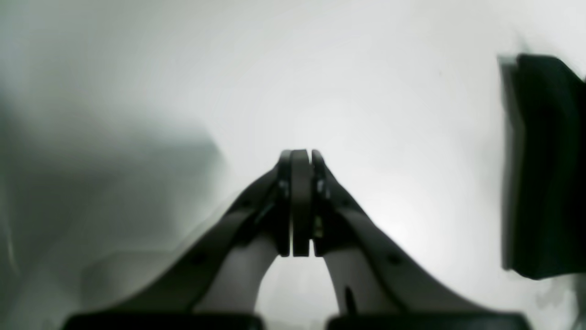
foreground pick, the surface at (582, 307) vs the surface at (75, 138)	The surface at (75, 138).
straight-line distance the surface at (432, 203) to the surface at (556, 134)	11.5 cm.
the surface at (569, 268) observed depth	19.4 cm.
viewer distance to the surface at (556, 134)	19.5 cm.
